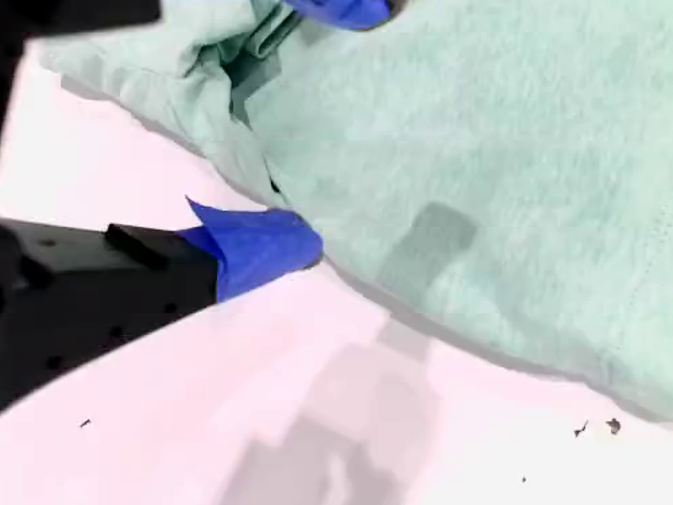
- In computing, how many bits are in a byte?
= Eight bits
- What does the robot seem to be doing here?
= Handling or folding fabric
- What's the z-distance of the cloth at <511, 149> from the camera in inches? A rough figure will do. Digits only.
= 4
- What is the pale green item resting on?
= A whitish-pink surface
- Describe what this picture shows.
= A black gripper with blue-covered fingertips is at the edge of a pale green cloth, partly bunched up, on a whitish-pink surface with a few dark marks.
- Report the depth value at pixel <335, 207>. Answer in inches. A rough figure will do. Digits only.
= 5
